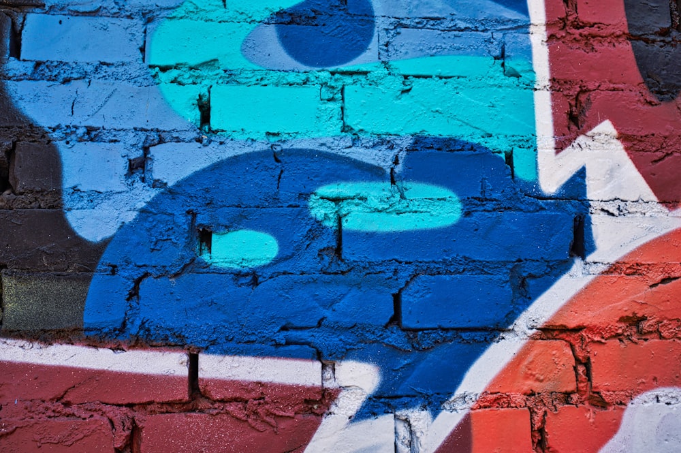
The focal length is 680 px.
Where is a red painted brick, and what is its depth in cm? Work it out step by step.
Pixel: (256, 391)
Endpoints: (200, 388), (321, 394)
Apparent span = √((321 - 200)² + (394 - 388)²) = 121 px
Actual span ≈ 12.8 cm
Depth = focal length × actual span / apparent span = 680 × 12.8 / 121 = 71.9 cm
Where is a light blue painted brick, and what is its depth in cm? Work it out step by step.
Pixel: (95, 105)
Endpoints: (9, 94), (193, 127)
Apparent span = √((193 - 9)² + (127 - 94)²) = 187 px
Actual span ≈ 20.0 cm
Depth = focal length × actual span / apparent span = 680 × 20.0 / 187 = 72.7 cm
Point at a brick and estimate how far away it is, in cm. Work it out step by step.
Pixel: (471, 240)
Endpoints: (342, 250), (571, 231)
Apparent span = √((571 - 342)² + (250 - 231)²) = 230 px
Actual span ≈ 25.2 cm
Depth = focal length × actual span / apparent span = 680 × 25.2 / 230 = 74.5 cm
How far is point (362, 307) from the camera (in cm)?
72.6
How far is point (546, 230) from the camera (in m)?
0.75
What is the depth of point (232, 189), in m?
0.72
